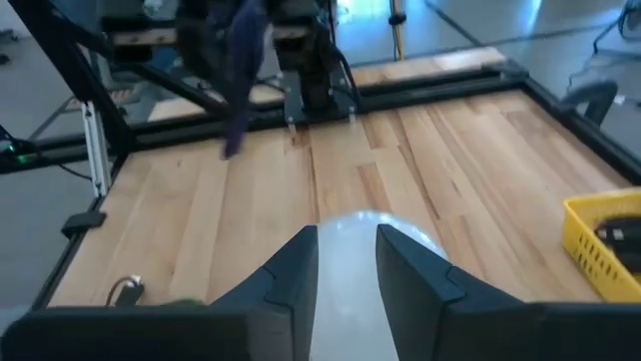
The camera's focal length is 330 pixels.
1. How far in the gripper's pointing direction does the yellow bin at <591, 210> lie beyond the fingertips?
~7.9 in
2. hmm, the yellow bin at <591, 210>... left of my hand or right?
Right
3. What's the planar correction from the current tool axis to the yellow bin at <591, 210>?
10.5 in right; 3.4 in down
